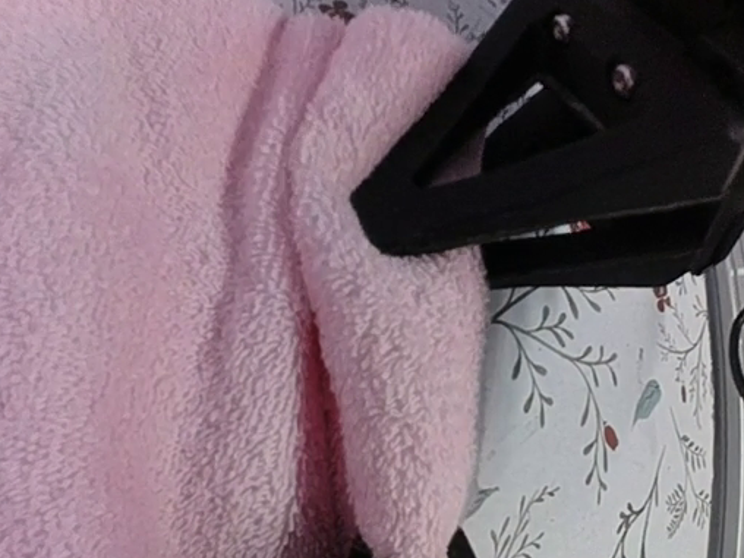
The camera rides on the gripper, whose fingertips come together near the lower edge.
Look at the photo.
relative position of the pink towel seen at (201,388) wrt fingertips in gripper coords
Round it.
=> 4 cm to the left, 3 cm up, 1 cm forward
